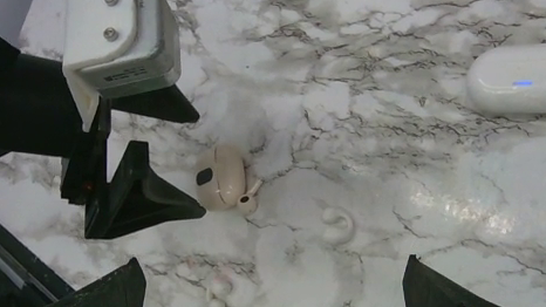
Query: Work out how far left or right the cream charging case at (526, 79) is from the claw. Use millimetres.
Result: Approximately 141 mm to the right.
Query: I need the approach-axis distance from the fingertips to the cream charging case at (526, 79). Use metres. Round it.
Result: 0.14 m or so.
